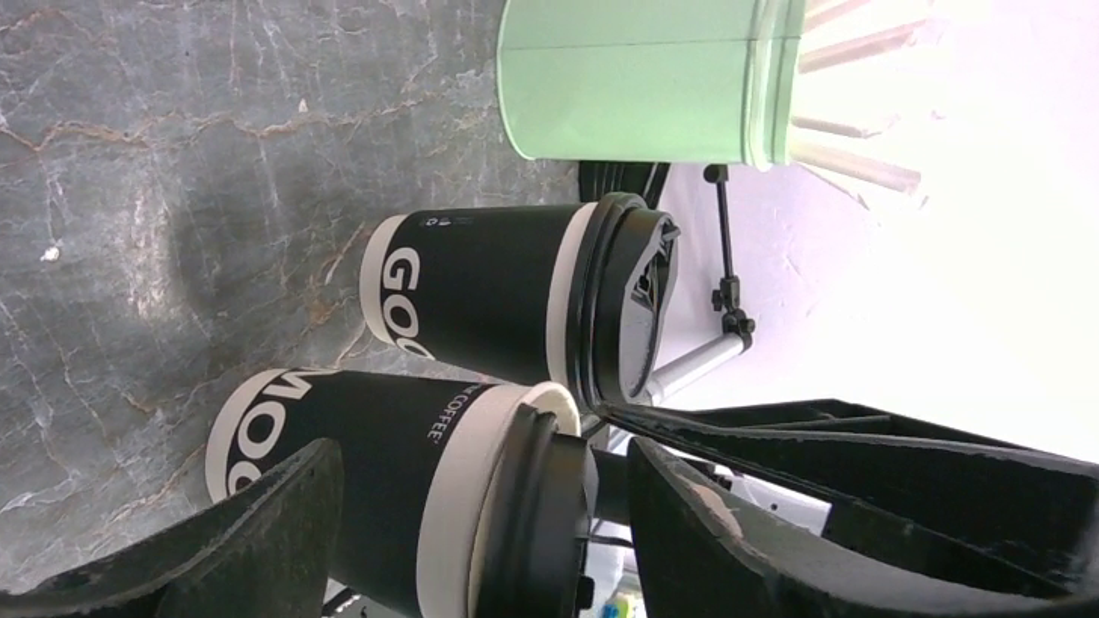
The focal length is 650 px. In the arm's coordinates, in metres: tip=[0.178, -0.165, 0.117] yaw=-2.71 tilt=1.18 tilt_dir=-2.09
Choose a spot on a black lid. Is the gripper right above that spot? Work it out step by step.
Black lid: at (547, 476)
Where the gripper would land: (147, 376)
Error right in the picture ≈ 0.015 m
Error up in the picture ≈ -0.012 m
Picture right, in the arm's axes = (cos(yaw), sin(yaw)) = (cos(-2.71), sin(-2.71)) = (-0.908, -0.418)
Picture up, in the arm's axes = (-sin(yaw), cos(yaw)) = (0.418, -0.908)
Move = error right × picture right + error up × picture up = 0.015 × (-0.908, -0.418) + (-0.012) × (0.418, -0.908) = (-0.019, 0.005) m
Target = tip + move = (0.178, -0.165) + (-0.019, 0.005) = (0.159, -0.160) m
Length of the move = √((-0.019)² + 0.005²) = 0.01965 m
Lined up (within 0.02 m)? 0.01965 < 0.02, so yes
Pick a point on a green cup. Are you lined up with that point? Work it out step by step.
Green cup: at (645, 79)
Where the gripper would land: (147, 376)
Error right in the picture ≈ 0.240 m
Error up in the picture ≈ 0.100 m
Picture right, in the arm's axes = (cos(yaw), sin(yaw)) = (cos(-2.71), sin(-2.71)) = (-0.908, -0.418)
Picture up, in the arm's axes = (-sin(yaw), cos(yaw)) = (0.418, -0.908)
Move = error right × picture right + error up × picture up = 0.240 × (-0.908, -0.418) + 0.100 × (0.418, -0.908) = (-0.176, -0.191) m
Target = tip + move = (0.178, -0.165) + (-0.176, -0.191) = (0.002, -0.356) m
Length of the move = √((-0.176)² + (-0.191)²) = 0.260 m
Lined up (within 0.02 m)? 0.260 ≥ 0.02, so no
